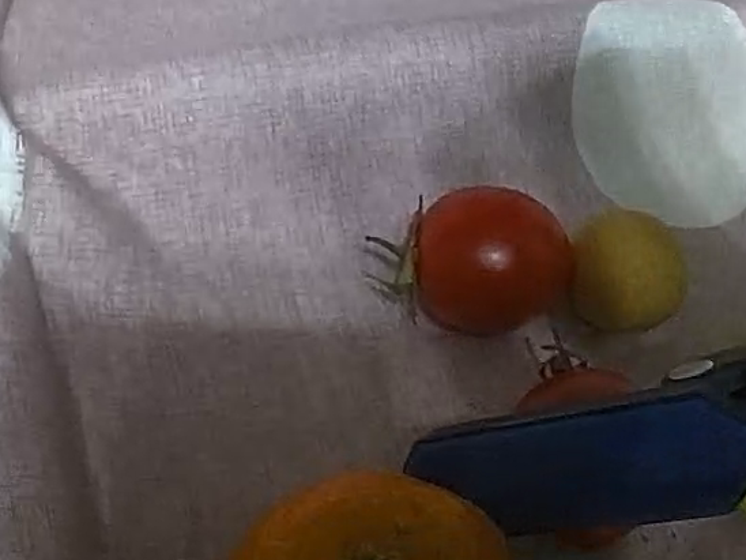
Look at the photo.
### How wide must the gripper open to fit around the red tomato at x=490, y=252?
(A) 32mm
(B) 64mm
(A)

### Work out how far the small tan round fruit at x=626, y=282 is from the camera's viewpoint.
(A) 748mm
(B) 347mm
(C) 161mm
(C)

